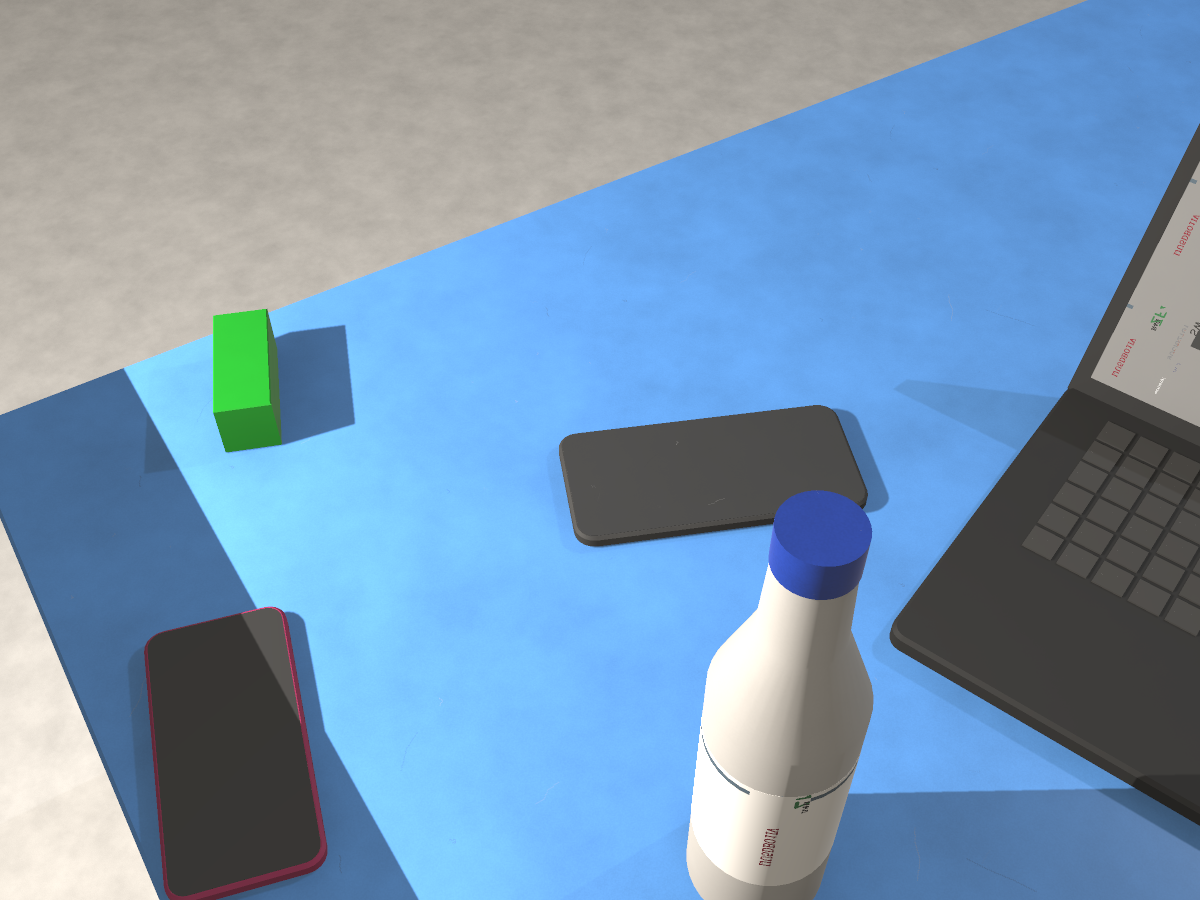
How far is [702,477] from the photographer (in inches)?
27.77

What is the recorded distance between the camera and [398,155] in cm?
236.7

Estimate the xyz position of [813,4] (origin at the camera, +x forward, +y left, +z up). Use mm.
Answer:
(2735, -451, 941)

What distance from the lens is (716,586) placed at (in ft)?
2.186

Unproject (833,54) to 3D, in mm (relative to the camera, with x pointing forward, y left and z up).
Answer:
(2602, -469, 795)

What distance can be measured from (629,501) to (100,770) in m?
1.094

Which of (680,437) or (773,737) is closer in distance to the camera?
(773,737)

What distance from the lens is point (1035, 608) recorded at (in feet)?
2.109

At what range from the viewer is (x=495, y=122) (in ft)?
8.001

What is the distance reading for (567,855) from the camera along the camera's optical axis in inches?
22.37

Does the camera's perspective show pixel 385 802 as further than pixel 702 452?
No

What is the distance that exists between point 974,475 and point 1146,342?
0.122 m

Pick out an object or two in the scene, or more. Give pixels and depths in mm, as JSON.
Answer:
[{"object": "bottle", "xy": [784, 714], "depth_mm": 436}, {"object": "phone", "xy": [231, 757], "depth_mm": 591}]

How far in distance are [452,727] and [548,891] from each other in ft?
0.305

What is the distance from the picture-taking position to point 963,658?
0.623 m

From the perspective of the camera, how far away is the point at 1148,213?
87.6 centimetres

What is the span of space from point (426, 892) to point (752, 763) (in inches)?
7.24

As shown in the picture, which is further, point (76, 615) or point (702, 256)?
point (702, 256)
